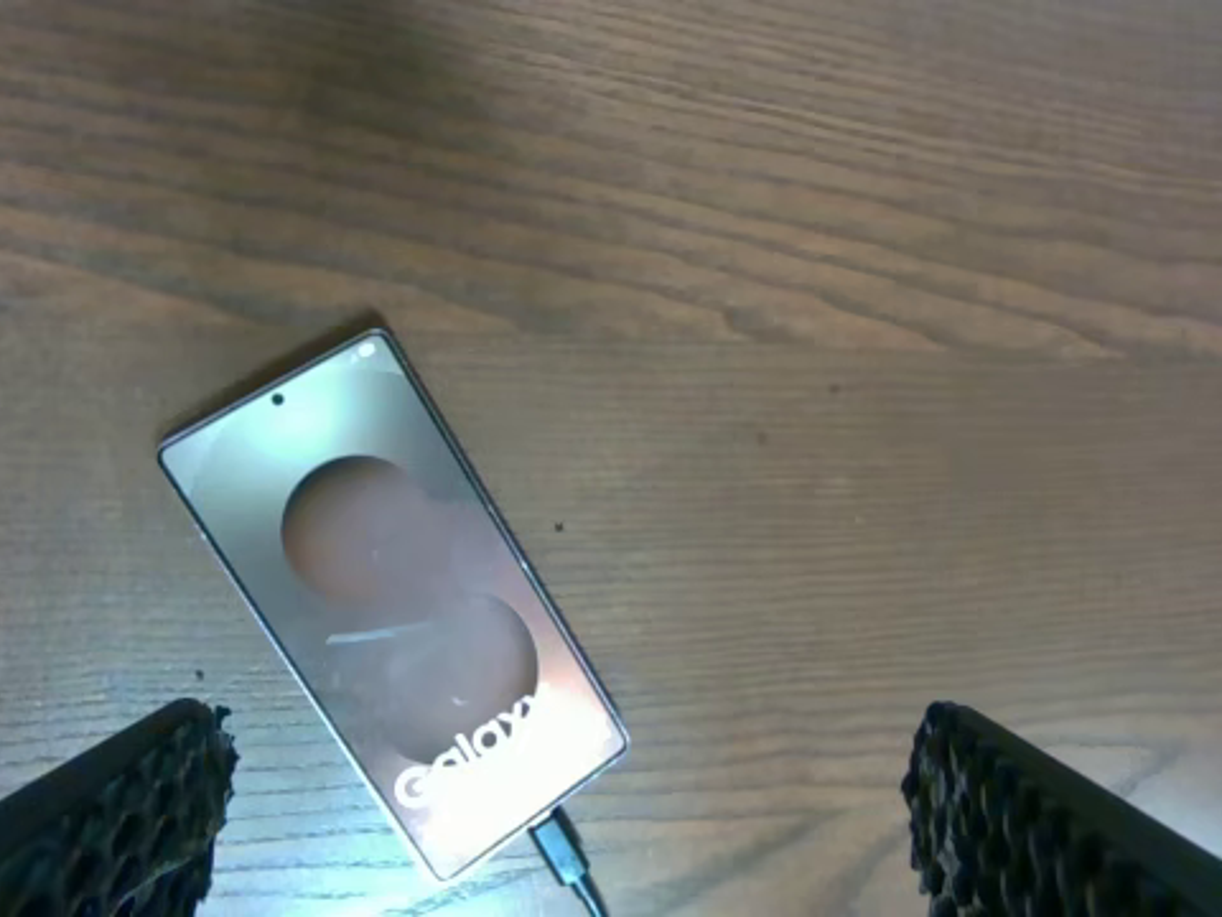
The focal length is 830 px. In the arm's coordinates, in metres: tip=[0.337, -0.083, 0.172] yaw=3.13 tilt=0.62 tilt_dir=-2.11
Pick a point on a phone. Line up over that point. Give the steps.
Phone: pixel (324, 480)
Going straight down, the gripper lands at: (380, 603)
Error right in the picture ≈ -0.018 m
Error up in the picture ≈ 0.038 m
Picture right, in the arm's axes = (cos(yaw), sin(yaw)) = (cos(3.13), sin(3.13)) = (-1.000, 0.012)
Picture up, in the arm's axes = (-sin(yaw), cos(yaw)) = (-0.012, -1.000)
Move = error right · picture right + error up · picture up = -0.018 · (-1.000, 0.012) + 0.038 · (-0.012, -1.000) = (0.018, -0.038) m
Goal = tip + move = (0.337, -0.083) + (0.018, -0.038) = (0.355, -0.121) m
Distance to move = √(0.018² + (-0.038)²) = 0.042 m
Lined up already (within 0.02 m)? 0.042 ≥ 0.02, so no
